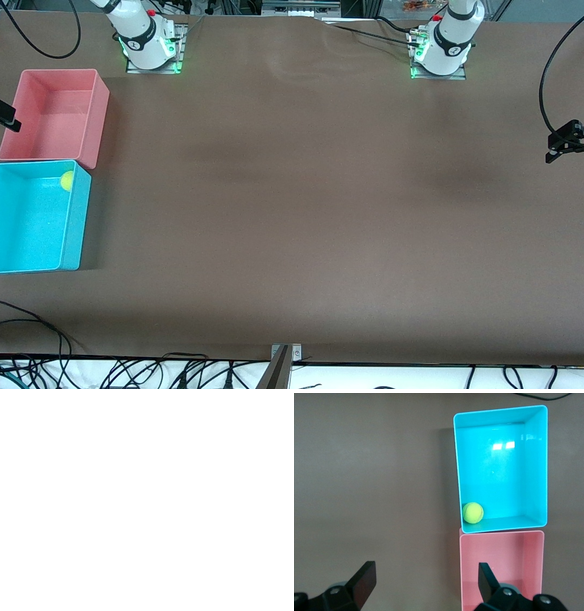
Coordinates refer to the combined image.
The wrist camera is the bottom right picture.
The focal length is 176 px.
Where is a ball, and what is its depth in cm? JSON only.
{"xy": [473, 513], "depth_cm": 53.2}
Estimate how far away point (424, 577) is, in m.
0.62
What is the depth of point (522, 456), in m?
0.56
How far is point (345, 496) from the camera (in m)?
0.58
